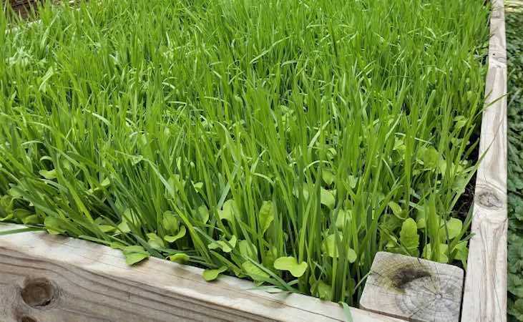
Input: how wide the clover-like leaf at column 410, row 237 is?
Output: 1.8 centimetres
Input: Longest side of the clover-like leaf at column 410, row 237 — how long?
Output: 3.5 centimetres
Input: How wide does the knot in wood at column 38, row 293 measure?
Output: 3.3 centimetres
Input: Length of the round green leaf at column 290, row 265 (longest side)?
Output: 2.9 centimetres
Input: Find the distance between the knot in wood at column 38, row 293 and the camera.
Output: 72.7 centimetres
